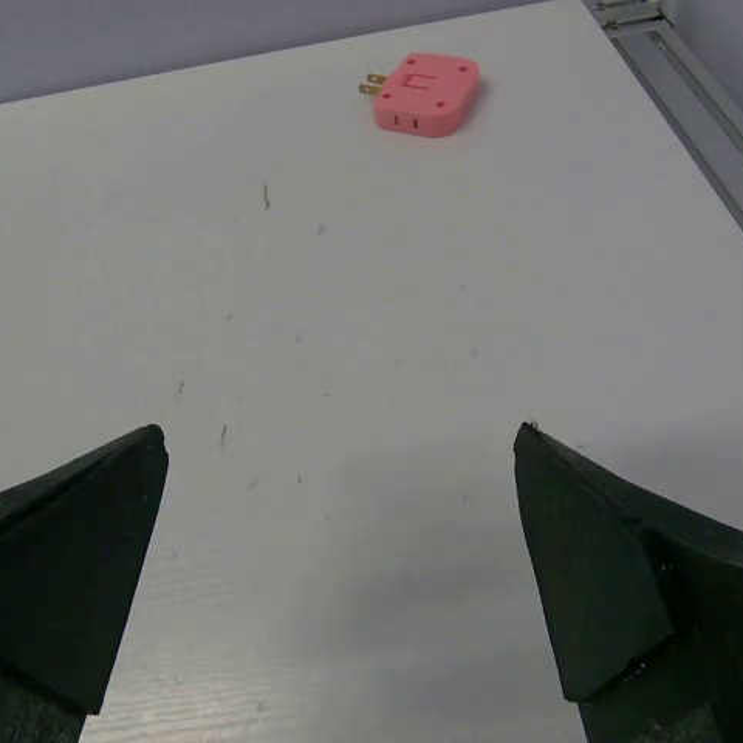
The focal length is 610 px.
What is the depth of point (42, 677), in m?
0.095
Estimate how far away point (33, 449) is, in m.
0.282
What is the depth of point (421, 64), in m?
0.396
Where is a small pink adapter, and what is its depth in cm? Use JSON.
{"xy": [426, 99], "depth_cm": 37.6}
